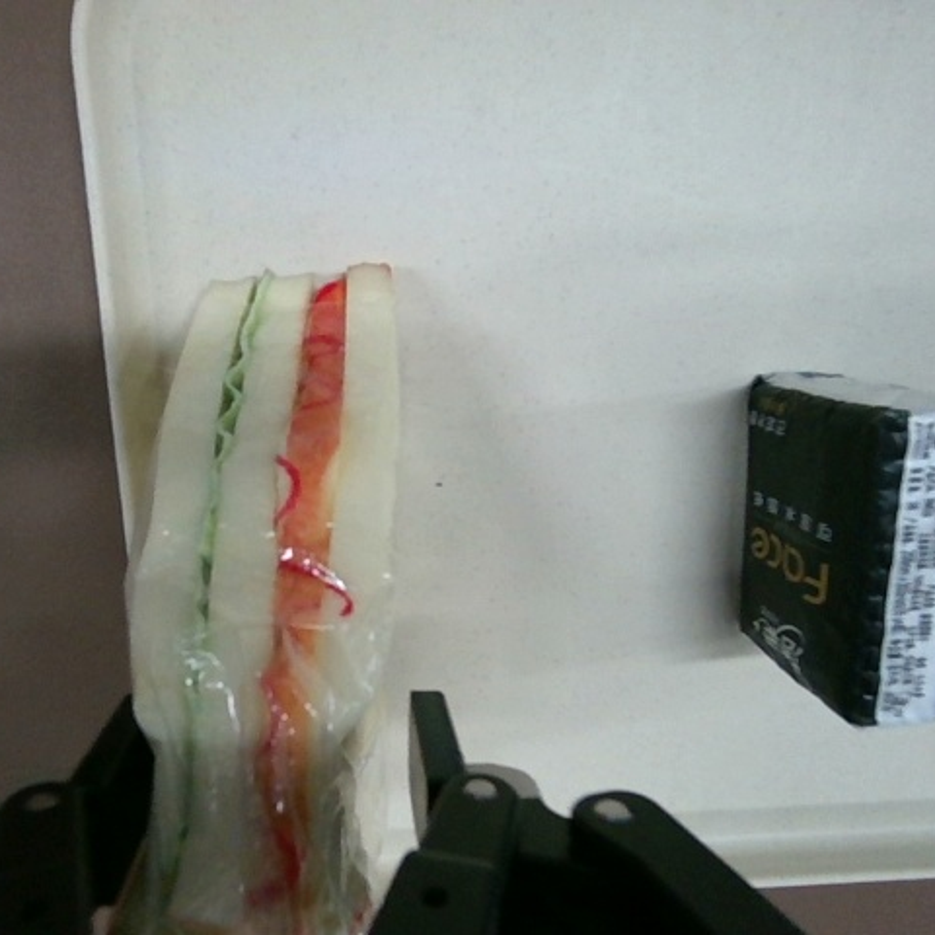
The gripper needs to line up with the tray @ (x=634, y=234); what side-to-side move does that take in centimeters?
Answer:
That's 7.6 cm to the right.
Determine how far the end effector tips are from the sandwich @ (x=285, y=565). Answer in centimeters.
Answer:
Estimated at 4.5 cm.
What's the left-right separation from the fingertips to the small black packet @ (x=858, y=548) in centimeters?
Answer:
My estimate is 11.3 cm to the right.
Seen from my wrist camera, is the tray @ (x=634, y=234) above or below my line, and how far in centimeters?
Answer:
A correction of 10.8 cm up.
